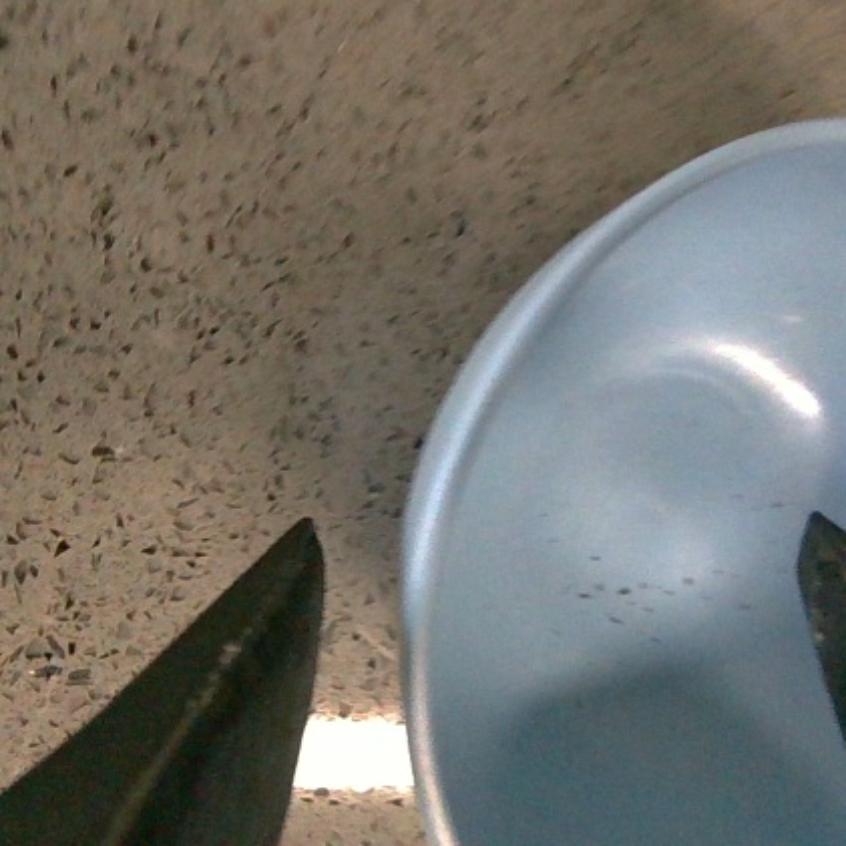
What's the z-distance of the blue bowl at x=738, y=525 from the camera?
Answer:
165 mm or so.
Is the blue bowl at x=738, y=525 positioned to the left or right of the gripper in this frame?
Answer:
Should be right.
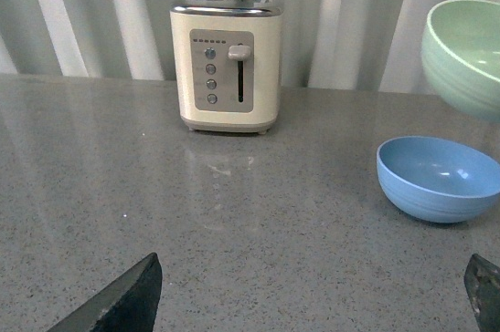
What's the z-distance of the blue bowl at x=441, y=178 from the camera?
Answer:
440 mm or so.
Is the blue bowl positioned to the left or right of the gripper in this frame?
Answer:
Should be right.
